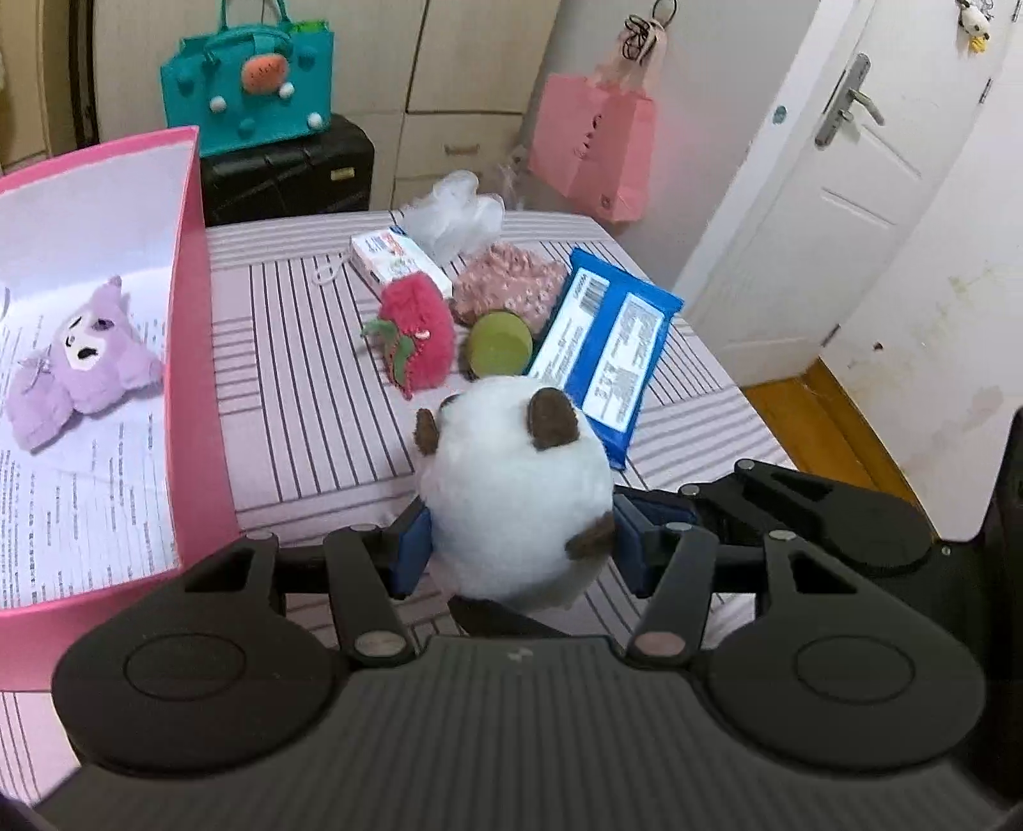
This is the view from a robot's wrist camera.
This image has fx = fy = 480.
1. The white plush toy less wide than 2 cm? (Y/N)
N
2. How far is the blue wipes pack from me, looking through this camera? Reply in plain English.
The camera is 29.9 cm from the blue wipes pack.
3. How far is the small white carton at column 397, row 255 away from the red strawberry plush at column 419, row 333? Reply in plain English.
Around 9.9 cm.
4. Which of the red strawberry plush and the white plush toy is at the greater distance from the camera? Reply in plain English.
Farther: the red strawberry plush
5. closer one? the striped pink tablecloth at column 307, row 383 / the small white carton
Reply in plain English.
Going with the striped pink tablecloth.
